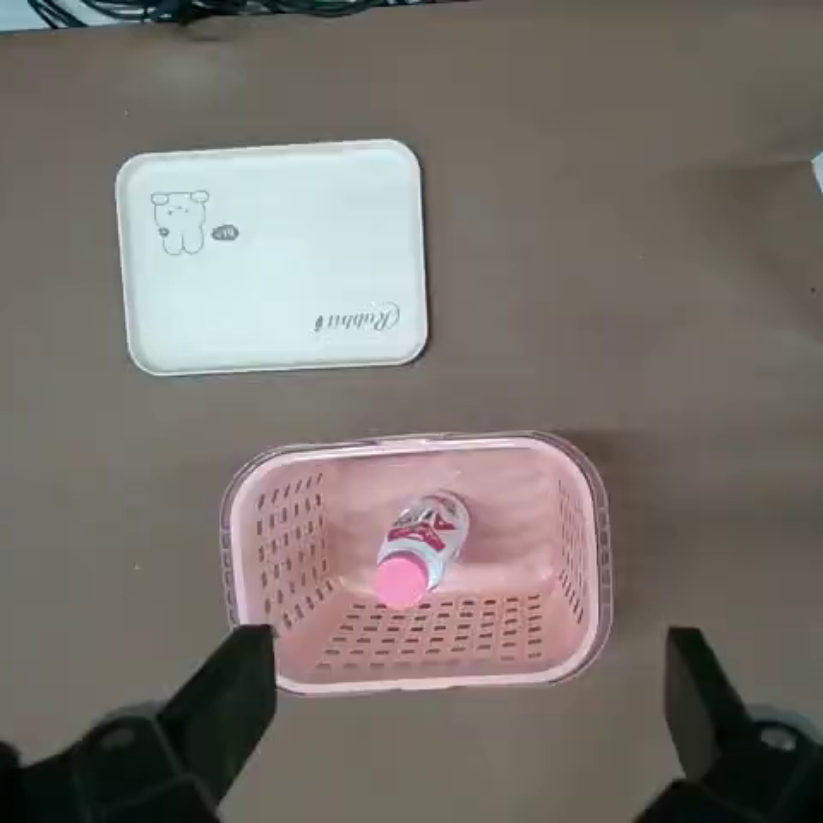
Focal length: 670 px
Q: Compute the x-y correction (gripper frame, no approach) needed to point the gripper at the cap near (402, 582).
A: Move 7.5 centimeters left and 10.5 centimeters down.
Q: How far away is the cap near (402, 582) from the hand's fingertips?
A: That's about 33.4 centimeters.
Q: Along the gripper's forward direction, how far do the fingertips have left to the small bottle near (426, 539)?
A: That'd be 35.4 centimeters.
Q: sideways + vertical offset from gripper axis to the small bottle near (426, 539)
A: Shift 6.3 centimeters left and 8.7 centimeters down.
